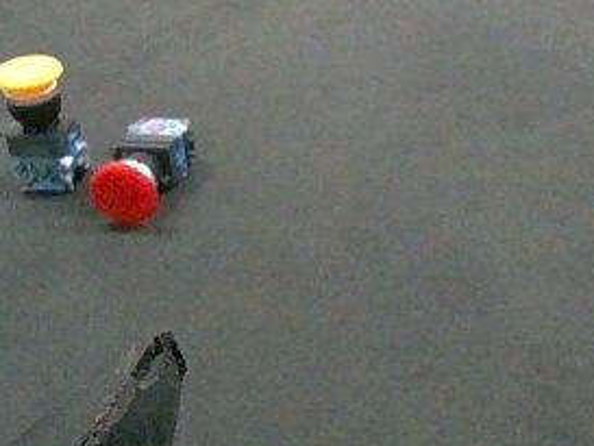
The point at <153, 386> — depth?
3.7 in.

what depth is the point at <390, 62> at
28.1 in.

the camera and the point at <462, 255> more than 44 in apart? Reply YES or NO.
NO.

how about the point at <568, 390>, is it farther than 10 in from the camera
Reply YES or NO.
YES.

